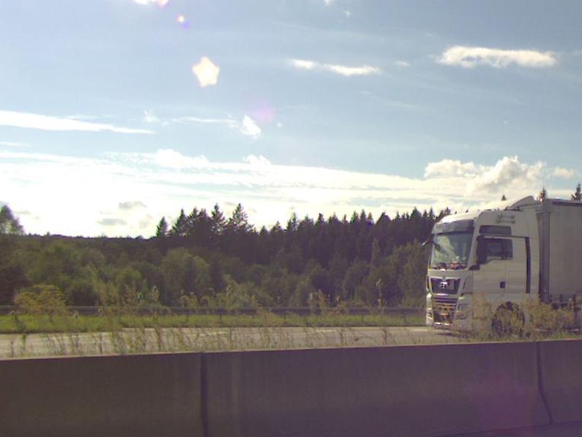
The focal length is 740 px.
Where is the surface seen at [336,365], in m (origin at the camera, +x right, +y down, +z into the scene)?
(0.41, 1.26, 6.62)

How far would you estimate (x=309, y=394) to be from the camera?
6459 millimetres

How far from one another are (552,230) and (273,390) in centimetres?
1739

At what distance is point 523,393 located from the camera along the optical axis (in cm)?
725

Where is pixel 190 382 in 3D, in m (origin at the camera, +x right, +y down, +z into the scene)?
(-0.80, 1.28, 6.21)

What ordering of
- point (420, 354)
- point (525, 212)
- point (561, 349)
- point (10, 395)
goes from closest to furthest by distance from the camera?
point (10, 395) → point (420, 354) → point (561, 349) → point (525, 212)

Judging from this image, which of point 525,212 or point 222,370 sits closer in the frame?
point 222,370

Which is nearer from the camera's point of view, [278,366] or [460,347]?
[278,366]

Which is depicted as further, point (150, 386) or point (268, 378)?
point (268, 378)

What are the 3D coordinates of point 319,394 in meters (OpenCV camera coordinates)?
(0.26, 1.49, 6.52)

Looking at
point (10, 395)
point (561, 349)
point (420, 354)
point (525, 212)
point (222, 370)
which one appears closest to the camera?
point (10, 395)

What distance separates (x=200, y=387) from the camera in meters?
6.23

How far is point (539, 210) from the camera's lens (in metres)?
21.6

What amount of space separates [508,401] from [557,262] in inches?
618

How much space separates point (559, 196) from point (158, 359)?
18.5 metres

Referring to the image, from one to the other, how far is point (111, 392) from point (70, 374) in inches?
12.6

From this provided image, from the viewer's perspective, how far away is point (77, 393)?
5.87 meters

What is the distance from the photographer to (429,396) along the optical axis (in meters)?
6.87

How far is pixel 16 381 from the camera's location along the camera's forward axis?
5.70m

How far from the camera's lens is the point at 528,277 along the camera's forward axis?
21.2 meters

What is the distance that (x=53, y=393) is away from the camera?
5.82 metres

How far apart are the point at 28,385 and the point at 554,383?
498 cm

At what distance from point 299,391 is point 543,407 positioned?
266cm
